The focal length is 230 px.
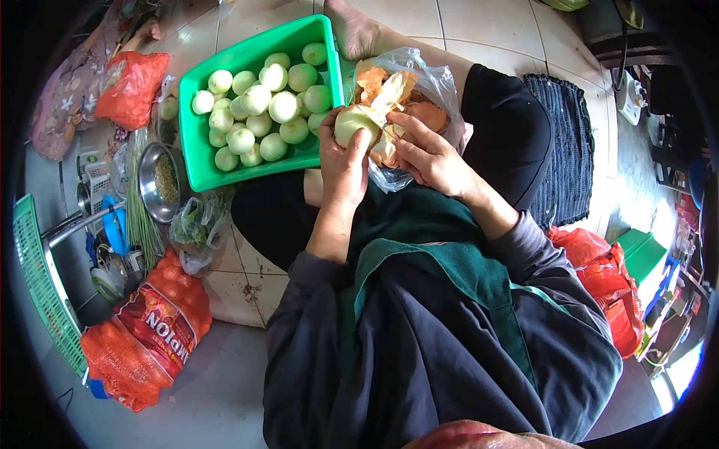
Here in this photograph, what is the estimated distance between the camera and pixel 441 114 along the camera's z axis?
34.4cm

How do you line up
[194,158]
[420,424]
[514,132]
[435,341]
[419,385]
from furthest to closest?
[194,158] > [514,132] > [435,341] > [419,385] > [420,424]

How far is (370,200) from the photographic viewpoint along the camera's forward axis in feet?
1.429

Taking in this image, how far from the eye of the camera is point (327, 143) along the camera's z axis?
280 millimetres

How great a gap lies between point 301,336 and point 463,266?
0.205 meters

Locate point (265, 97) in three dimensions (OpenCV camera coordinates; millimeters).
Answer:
(-196, -259, 360)

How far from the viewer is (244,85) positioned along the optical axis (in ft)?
1.290

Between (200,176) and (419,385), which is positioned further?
(200,176)

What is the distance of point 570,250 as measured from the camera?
41.7 centimetres

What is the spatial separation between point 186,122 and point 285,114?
267 millimetres

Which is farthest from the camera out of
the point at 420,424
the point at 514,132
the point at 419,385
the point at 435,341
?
the point at 514,132

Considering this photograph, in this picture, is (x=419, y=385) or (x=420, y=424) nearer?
(x=420, y=424)

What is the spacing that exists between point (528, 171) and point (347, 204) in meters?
0.293

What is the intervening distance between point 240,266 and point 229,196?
243 mm

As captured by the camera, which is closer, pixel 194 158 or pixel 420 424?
pixel 420 424

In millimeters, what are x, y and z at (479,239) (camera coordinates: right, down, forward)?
(183, 14, 341)

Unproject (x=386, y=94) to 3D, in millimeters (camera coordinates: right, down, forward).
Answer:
(26, -173, 254)

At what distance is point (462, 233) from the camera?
361 mm

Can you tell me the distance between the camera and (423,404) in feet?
0.401

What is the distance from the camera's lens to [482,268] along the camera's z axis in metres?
0.248

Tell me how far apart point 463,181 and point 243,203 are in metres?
0.404

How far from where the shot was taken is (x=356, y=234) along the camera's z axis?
1.408ft

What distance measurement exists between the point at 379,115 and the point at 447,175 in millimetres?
110
